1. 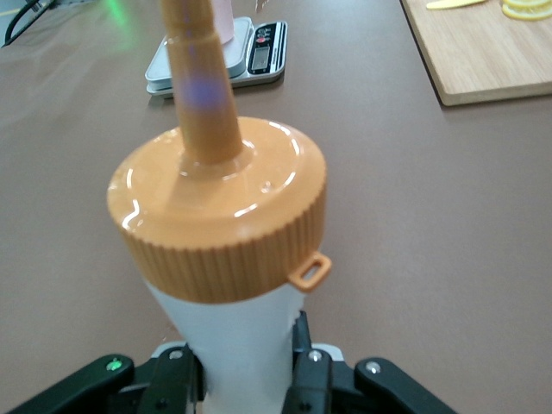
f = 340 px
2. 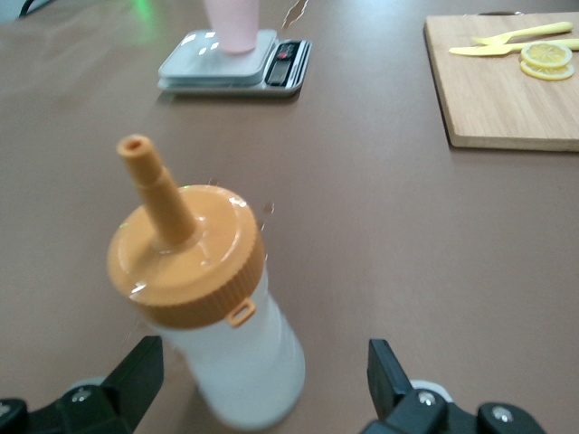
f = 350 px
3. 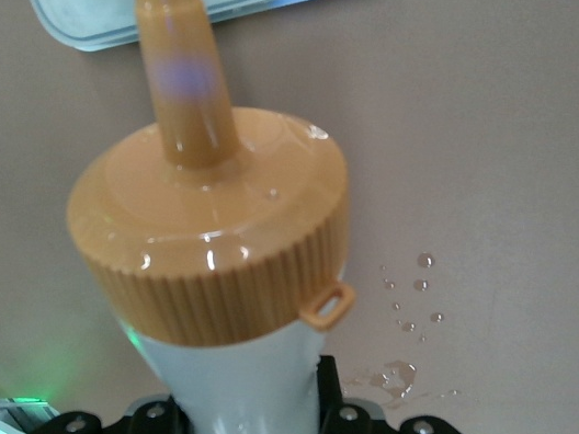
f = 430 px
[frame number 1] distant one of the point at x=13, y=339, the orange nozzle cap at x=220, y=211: the point at x=13, y=339
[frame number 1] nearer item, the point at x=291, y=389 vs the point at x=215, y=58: the point at x=215, y=58
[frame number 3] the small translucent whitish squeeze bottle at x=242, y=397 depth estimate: 10.2cm
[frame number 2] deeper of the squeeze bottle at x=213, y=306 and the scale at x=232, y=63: the scale
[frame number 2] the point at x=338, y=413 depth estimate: 22.4cm
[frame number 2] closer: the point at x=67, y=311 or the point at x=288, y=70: the point at x=67, y=311
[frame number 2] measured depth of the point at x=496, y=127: 37.7cm
